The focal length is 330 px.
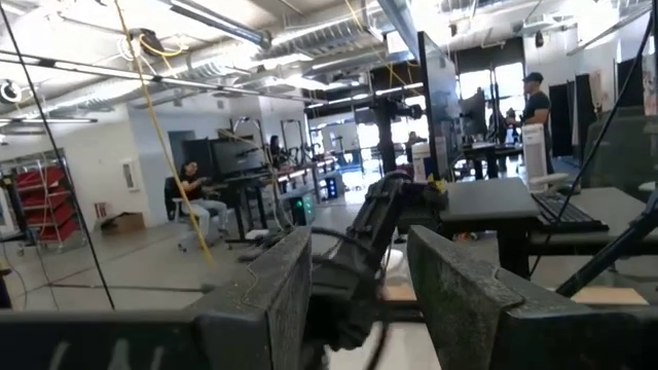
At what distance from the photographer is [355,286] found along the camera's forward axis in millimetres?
326

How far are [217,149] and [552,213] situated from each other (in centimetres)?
430.0

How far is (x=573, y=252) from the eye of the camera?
0.949m

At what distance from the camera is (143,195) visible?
572.5cm

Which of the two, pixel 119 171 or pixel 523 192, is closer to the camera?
pixel 523 192

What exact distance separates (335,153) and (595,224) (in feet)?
15.465

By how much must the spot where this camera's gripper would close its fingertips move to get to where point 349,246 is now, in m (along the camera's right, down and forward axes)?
(0.010, 0.048, 0.278)

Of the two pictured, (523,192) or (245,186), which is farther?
(245,186)

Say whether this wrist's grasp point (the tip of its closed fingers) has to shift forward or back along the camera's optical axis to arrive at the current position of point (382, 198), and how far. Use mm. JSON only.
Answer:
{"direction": "forward", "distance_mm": 334}

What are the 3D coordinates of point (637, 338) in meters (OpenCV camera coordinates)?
(0.033, 0.016, 0.035)

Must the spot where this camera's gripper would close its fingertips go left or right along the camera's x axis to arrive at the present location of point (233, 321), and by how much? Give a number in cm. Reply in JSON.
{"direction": "left", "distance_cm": 2.4}

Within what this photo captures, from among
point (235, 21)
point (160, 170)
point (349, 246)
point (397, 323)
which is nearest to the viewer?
point (349, 246)

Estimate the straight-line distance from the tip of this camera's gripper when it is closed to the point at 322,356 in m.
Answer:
0.212

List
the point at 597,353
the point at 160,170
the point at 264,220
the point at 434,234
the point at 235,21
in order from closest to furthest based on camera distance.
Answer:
the point at 597,353 → the point at 434,234 → the point at 235,21 → the point at 264,220 → the point at 160,170

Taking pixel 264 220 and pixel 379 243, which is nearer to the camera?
pixel 379 243

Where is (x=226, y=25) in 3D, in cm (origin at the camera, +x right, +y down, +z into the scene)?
(-127.8, -199.0, 402.4)

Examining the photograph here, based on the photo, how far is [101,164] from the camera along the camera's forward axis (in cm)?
565.0

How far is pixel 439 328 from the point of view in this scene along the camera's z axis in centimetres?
8.3

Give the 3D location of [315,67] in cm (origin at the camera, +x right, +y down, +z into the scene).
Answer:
(-27.0, -197.2, 540.2)

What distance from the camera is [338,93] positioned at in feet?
18.708

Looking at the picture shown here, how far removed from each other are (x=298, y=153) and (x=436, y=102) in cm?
470.6

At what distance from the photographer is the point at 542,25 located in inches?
187.76

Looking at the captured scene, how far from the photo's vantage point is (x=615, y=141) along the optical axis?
9.237 ft

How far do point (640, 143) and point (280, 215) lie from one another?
165.47 inches

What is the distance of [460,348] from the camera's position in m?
0.073

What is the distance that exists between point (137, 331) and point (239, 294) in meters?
0.029
